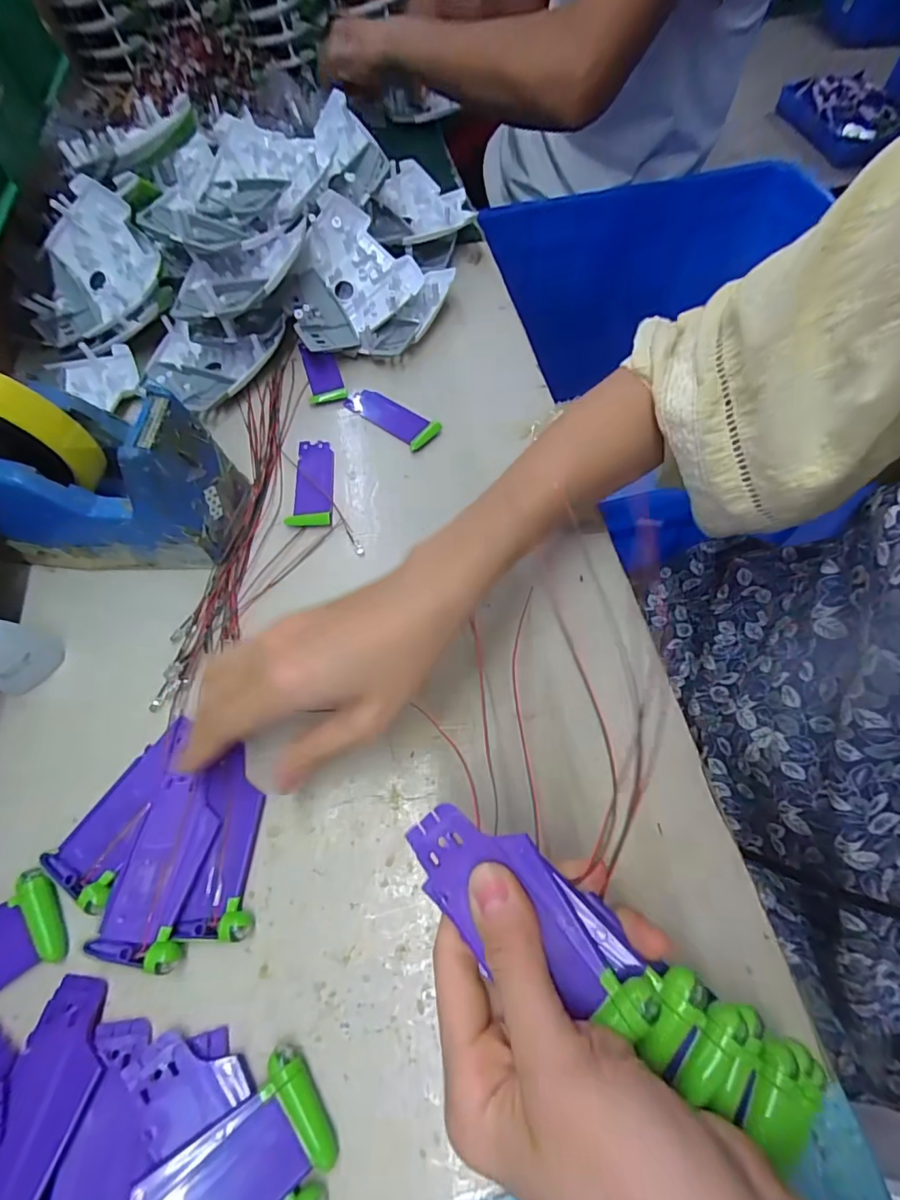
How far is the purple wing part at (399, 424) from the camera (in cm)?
39.1
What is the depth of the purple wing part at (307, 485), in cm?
35.9
